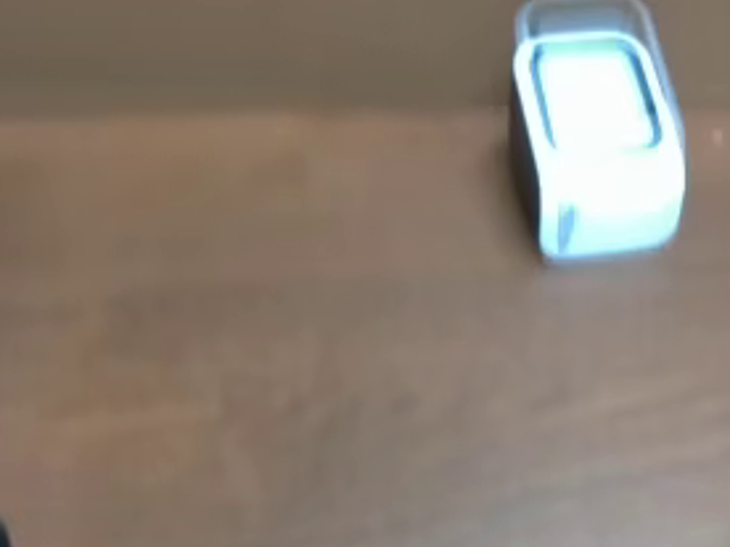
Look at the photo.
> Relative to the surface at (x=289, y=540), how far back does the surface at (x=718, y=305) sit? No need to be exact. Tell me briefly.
About 8 centimeters.
